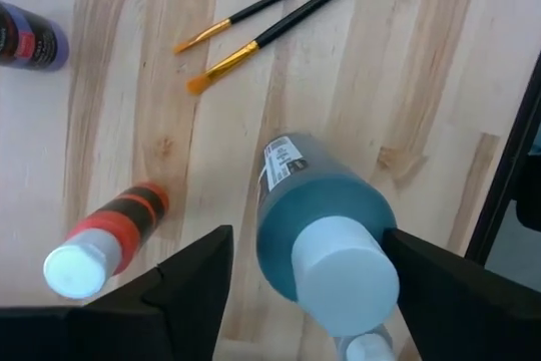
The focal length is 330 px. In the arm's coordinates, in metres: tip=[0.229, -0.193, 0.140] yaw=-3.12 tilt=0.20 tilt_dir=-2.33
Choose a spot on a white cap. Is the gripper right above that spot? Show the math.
White cap: pixel (329, 263)
Going straight down, the gripper lands at: (309, 239)
Error right in the image ≈ -0.002 m
Error up in the image ≈ 0.006 m (as if seen from straight overhead; perspective puts the point's pixel below the landing spot)
Image right, in the arm's axes = (cos(yaw), sin(yaw)) = (cos(-3.12), sin(-3.12)) = (-1.000, -0.022)
Image up, in the arm's axes = (-sin(yaw), cos(yaw)) = (0.022, -1.000)
Move = error right × image right + error up × image up = -0.002 × (-1.000, -0.022) + 0.006 × (0.022, -1.000) = (0.002, -0.006) m
New position = tip + move = (0.229, -0.193) + (0.002, -0.006) = (0.231, -0.199) m
Distance to move = √(0.002² + (-0.006)²) = 0.006 m
Lined up (within 0.02 m)? 0.006 < 0.02, so yes
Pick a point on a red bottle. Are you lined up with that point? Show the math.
Red bottle: pixel (106, 241)
Going straight down, the gripper lands at: (309, 239)
Error right in the image ≈ -0.087 m
Error up in the image ≈ -0.017 m
Image right, in the arm's axes = (cos(yaw), sin(yaw)) = (cos(-3.12), sin(-3.12)) = (-1.000, -0.022)
Image up, in the arm's axes = (-sin(yaw), cos(yaw)) = (0.022, -1.000)
Move = error right × image right + error up × image up = -0.087 × (-1.000, -0.022) + (-0.017) × (0.022, -1.000) = (0.087, 0.019) m
New position = tip + move = (0.229, -0.193) + (0.087, 0.019) = (0.316, -0.174) m
Distance to move = √(0.087² + 0.019²) = 0.089 m
Lined up (within 0.02 m)? 0.089 ≥ 0.02, so no
